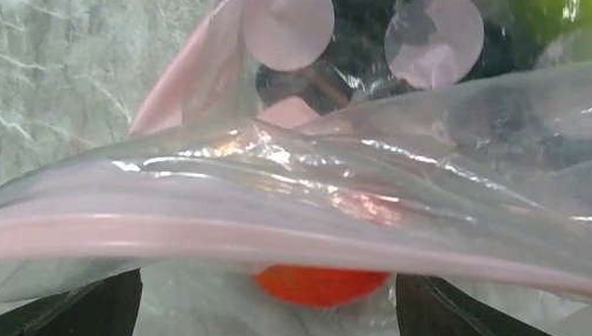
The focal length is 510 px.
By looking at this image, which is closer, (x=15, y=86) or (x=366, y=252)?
(x=366, y=252)

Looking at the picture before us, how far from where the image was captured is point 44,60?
216 mm

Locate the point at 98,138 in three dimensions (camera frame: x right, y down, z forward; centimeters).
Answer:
(-8.2, -1.2, 21.0)

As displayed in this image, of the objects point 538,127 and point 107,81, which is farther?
point 107,81

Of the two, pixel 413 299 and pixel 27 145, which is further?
pixel 27 145

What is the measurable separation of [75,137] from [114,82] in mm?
28

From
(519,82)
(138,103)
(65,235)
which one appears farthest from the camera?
(138,103)

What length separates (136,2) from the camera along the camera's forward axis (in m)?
0.214

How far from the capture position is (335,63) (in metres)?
0.178

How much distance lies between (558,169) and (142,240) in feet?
0.455

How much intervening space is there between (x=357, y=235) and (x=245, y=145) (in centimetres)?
4.3

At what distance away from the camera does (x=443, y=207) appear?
14.5cm

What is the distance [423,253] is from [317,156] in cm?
4.1

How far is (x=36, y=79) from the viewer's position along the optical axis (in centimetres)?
21.5

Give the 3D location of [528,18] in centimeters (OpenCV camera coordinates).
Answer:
(8.2, -5.3, 18.5)

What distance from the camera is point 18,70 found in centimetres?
21.7

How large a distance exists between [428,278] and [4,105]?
7.49 inches

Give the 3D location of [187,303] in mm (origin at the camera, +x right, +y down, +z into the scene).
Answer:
(-44, 55, 200)

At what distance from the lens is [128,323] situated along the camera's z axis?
13.6 cm

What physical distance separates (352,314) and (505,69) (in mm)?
106

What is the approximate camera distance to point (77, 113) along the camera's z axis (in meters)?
0.212

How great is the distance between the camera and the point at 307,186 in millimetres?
141

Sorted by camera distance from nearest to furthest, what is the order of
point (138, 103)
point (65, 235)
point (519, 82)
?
point (65, 235) < point (519, 82) < point (138, 103)
